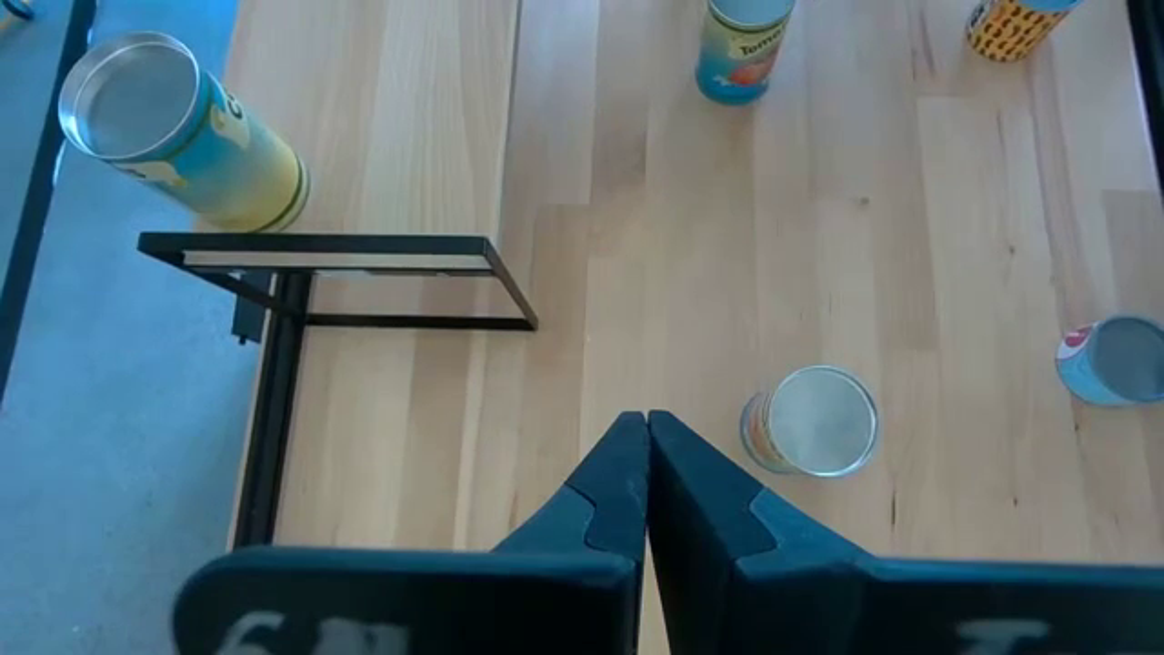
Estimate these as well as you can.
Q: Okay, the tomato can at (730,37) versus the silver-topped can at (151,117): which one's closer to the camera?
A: silver-topped can
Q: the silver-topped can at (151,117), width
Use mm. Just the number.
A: 61
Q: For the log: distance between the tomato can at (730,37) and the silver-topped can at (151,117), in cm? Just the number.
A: 38
